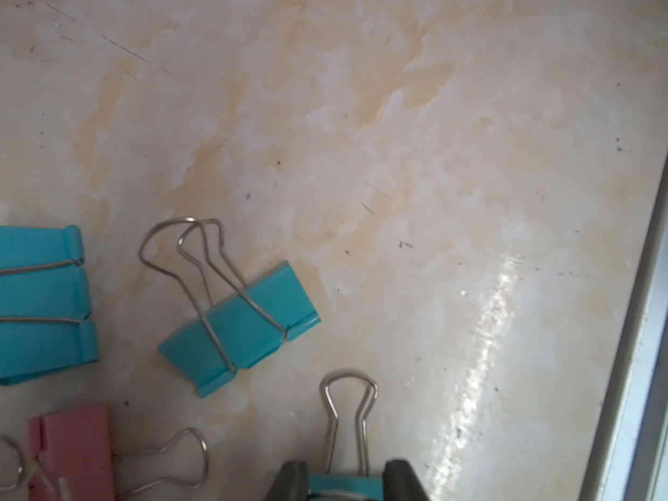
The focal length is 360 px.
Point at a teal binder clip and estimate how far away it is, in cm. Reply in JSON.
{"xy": [234, 334], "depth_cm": 12.7}
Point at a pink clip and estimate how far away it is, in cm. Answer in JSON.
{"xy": [69, 439], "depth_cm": 12.0}
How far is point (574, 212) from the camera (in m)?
0.150
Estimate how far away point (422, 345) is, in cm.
14.0
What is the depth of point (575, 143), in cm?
15.5
